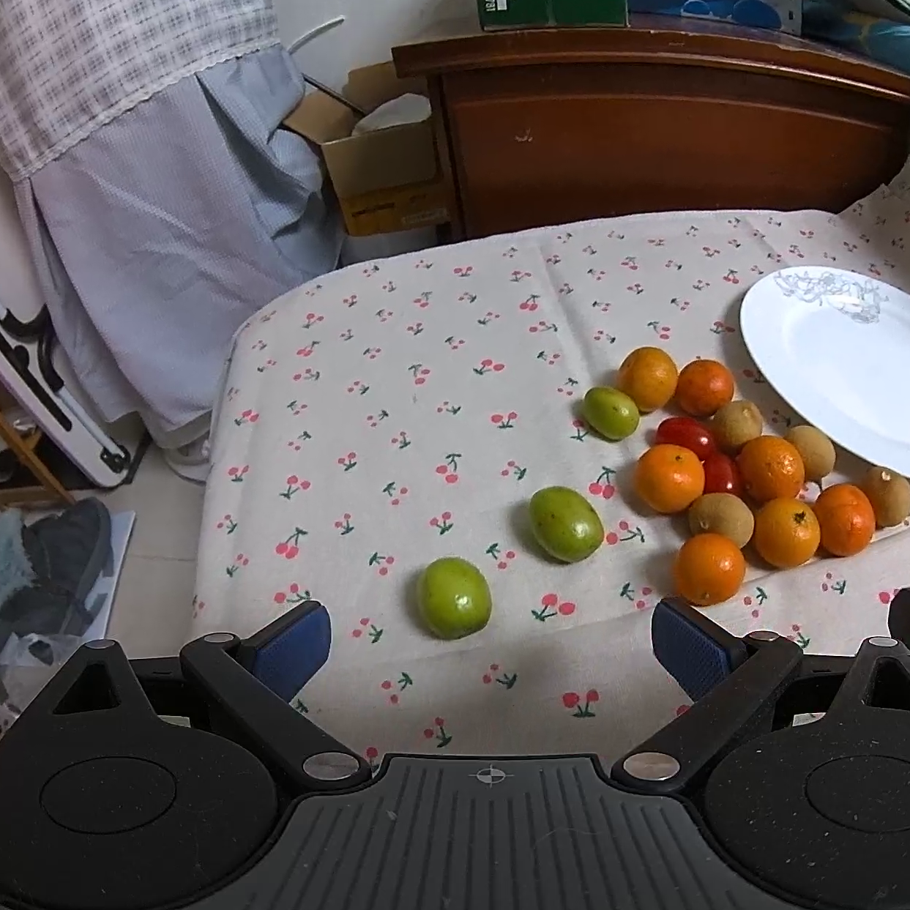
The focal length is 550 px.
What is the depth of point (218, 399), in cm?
35.1
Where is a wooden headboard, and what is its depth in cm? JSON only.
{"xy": [554, 126], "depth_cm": 39.3}
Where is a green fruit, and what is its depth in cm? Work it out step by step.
Position in the image: (566, 526)
Edge pixels: (540, 490), (588, 556)
Size in the image = sqrt((588 - 540)**2 + (556 - 490)**2) = 82 px
Physical size ~ 3.5 cm
Depth = focal length * physical size / size in the image = 550 * 3.5 / 82 = 23.5 cm
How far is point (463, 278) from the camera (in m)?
0.383
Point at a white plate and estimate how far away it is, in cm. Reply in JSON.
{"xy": [871, 367], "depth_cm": 28.9}
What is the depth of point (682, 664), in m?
0.119
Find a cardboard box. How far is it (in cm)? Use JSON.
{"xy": [383, 176], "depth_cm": 54.4}
